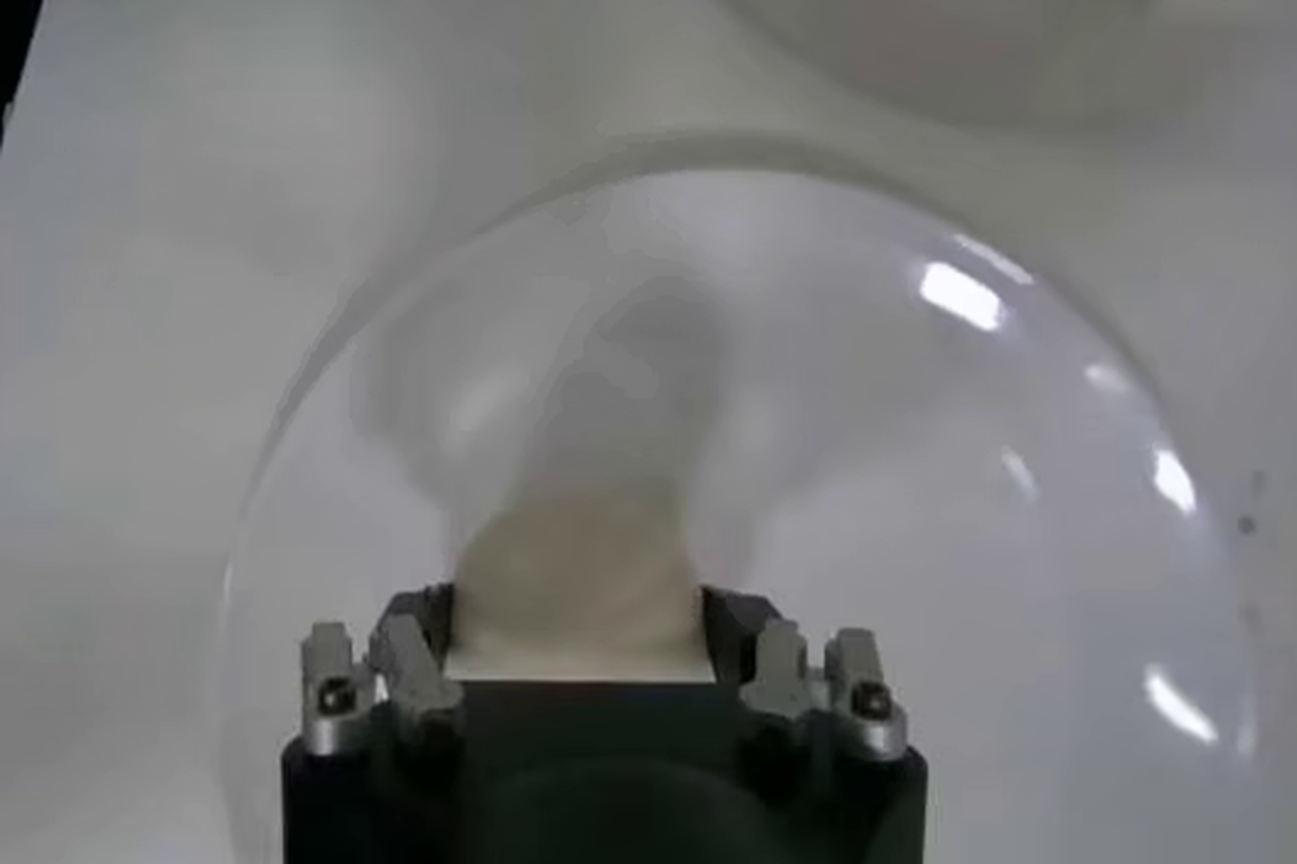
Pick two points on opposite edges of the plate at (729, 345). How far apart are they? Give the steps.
Physical size ≈ 30.8 cm
Opposite edges: (248, 513), (1212, 516)
Size in pixels = √((1212 - 248)² + (516 - 513)²) = 964 px
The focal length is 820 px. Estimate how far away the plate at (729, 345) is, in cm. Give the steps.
Distance = focal length · physical size / size in pixels = 820 · 30.8 / 964 = 26.2 cm
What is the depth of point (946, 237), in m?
0.261
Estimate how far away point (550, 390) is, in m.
0.263
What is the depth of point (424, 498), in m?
0.259
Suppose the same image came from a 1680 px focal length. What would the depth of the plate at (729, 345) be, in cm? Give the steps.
Distance = focal length · physical size / size in pixels = 1680 · 30.8 / 964 = 53.7 cm
